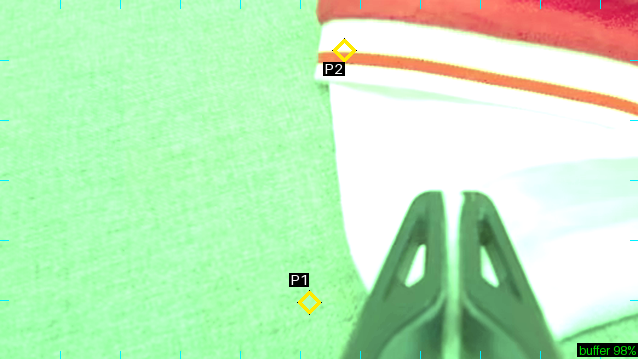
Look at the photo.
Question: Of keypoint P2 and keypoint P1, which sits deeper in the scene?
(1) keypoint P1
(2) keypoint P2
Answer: (2) keypoint P2

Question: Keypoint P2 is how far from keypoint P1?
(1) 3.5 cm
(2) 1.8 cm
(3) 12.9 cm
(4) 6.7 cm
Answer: (4) 6.7 cm

